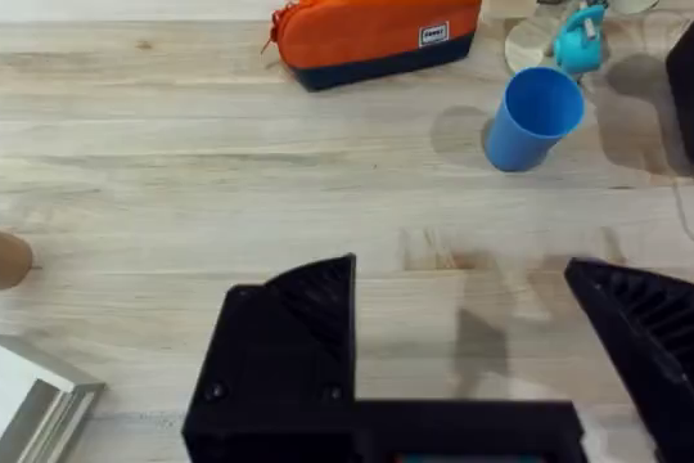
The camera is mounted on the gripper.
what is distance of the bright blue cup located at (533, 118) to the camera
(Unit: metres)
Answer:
0.506 m
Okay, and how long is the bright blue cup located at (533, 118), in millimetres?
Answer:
113 mm
